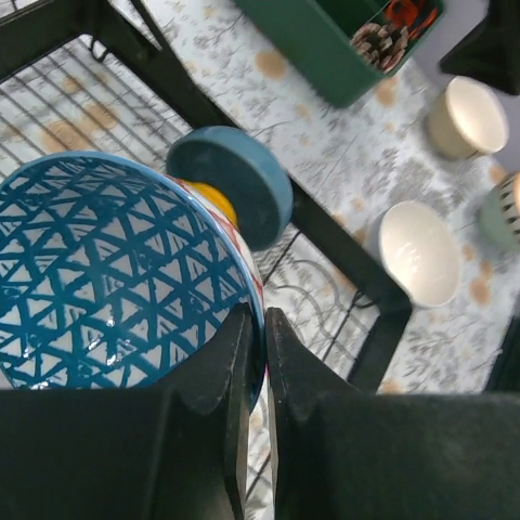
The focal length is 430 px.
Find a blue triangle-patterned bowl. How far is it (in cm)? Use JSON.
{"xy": [108, 271], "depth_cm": 18.3}
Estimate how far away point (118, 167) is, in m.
0.136
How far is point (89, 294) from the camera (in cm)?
18.5
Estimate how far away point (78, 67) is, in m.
0.395
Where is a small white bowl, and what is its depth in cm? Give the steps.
Location: (412, 241)
Edge pixels: (386, 213), (454, 292)
Size in pixels = sqrt((454 - 386)^2 + (292 - 213)^2) = 104 px
Actual size: about 11.4 cm
Depth = focal length * actual size / size in pixels = 430 * 11.4 / 104 = 47.1 cm
